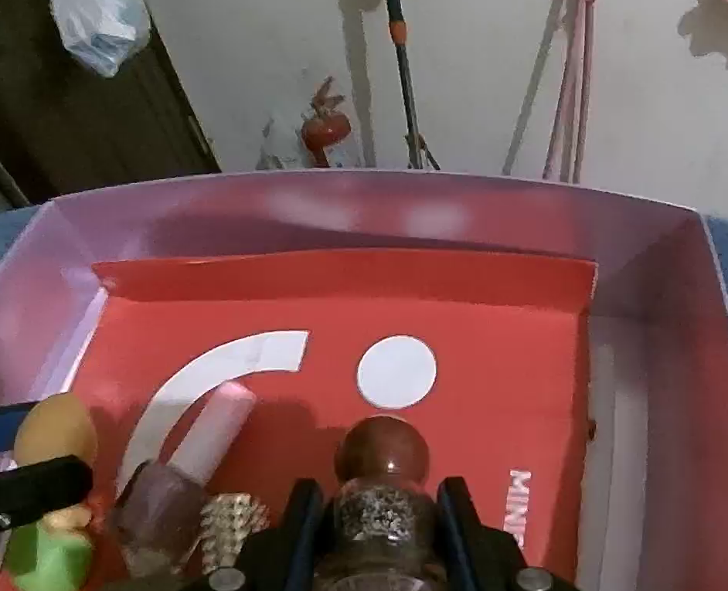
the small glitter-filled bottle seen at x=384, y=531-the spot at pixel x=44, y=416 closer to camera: the small glitter-filled bottle seen at x=384, y=531
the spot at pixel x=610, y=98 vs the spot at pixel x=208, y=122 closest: the spot at pixel x=610, y=98
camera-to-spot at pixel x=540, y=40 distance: 90 cm
